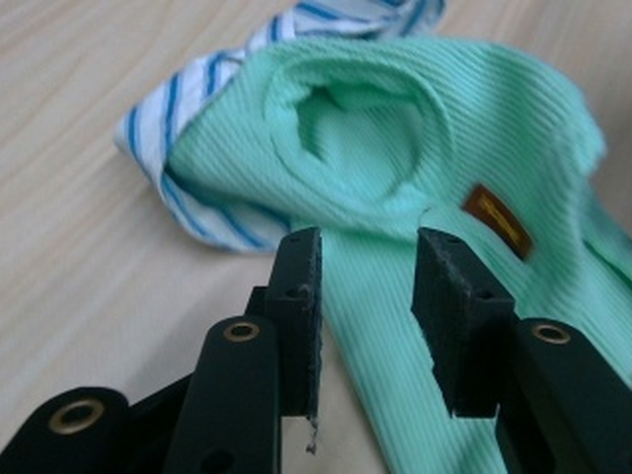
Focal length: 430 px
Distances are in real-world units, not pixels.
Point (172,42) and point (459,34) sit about 143 mm from each other.
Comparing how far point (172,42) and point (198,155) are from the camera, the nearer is point (198,155).
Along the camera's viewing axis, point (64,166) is 166 mm out.
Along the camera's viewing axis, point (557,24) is 229 mm out.
